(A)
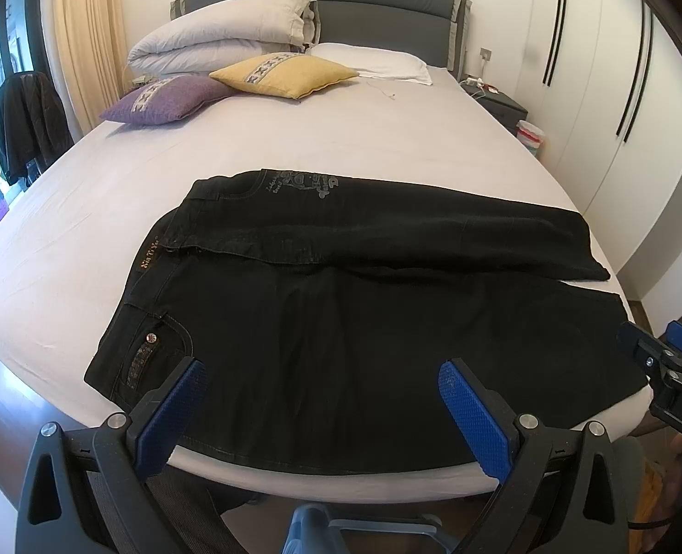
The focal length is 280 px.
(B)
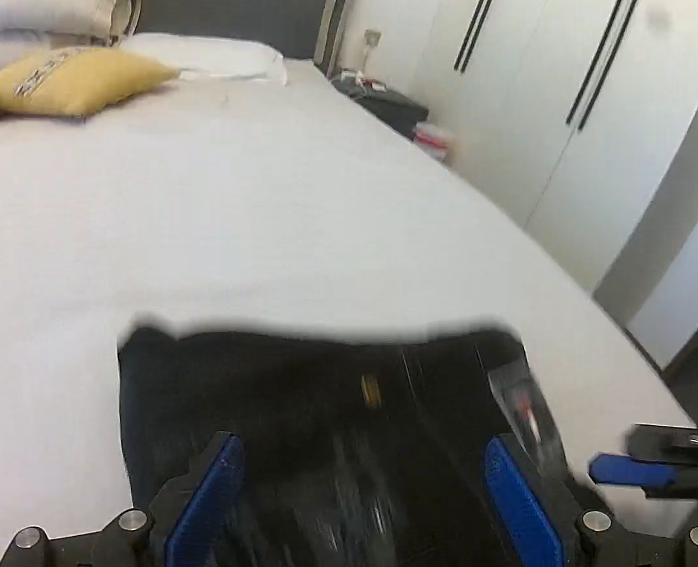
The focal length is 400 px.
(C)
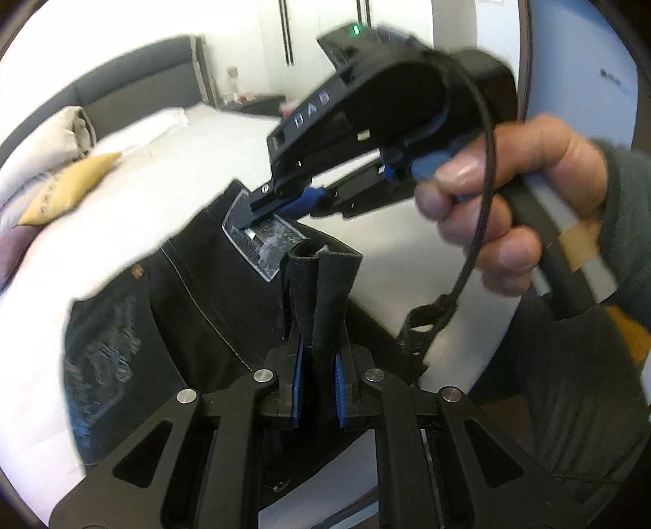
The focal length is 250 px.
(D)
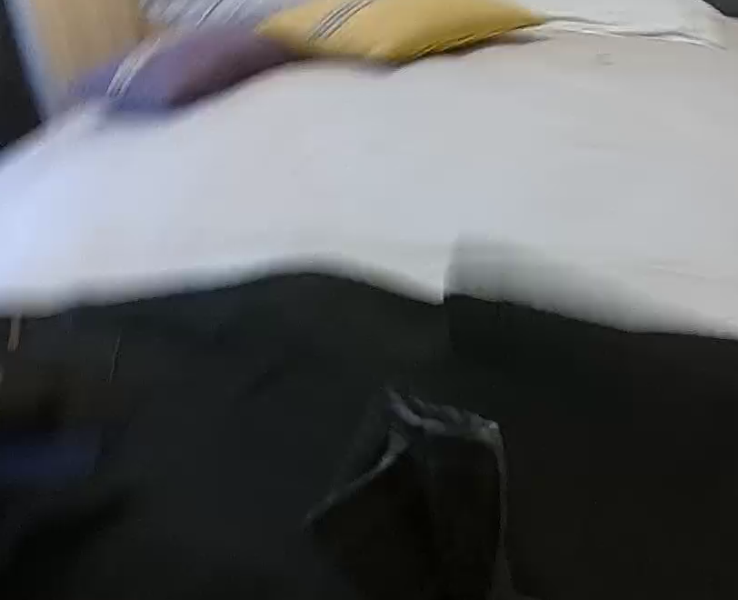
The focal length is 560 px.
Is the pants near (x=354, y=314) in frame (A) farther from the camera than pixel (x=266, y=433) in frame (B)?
Yes.
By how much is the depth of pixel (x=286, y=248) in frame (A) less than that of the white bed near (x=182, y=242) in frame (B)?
78 millimeters.
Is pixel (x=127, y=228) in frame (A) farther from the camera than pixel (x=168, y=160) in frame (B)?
No.
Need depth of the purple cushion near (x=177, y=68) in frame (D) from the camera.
822 millimeters.
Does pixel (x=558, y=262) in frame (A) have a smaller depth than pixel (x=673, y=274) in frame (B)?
Yes.
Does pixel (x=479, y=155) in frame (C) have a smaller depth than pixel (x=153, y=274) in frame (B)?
Yes.
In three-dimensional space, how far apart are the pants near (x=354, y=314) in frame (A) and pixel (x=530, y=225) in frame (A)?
276 millimeters.
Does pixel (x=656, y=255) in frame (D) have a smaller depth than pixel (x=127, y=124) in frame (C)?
Yes.
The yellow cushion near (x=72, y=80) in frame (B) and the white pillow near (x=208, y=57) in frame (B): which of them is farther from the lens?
The white pillow.
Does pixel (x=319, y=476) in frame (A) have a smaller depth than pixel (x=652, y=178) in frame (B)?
Yes.
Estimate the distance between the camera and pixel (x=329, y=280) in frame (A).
267 millimeters.
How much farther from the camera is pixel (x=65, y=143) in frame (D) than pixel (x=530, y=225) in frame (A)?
649 millimeters.
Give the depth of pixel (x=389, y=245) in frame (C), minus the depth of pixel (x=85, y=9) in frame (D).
-1624 millimeters.
